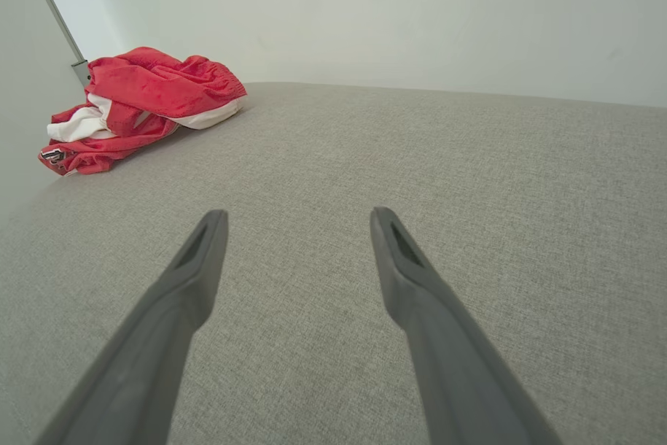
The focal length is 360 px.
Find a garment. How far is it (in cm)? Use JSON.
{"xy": [151, 92], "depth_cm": 41.4}
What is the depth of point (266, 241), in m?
0.26
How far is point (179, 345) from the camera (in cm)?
7.4
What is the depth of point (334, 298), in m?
0.21
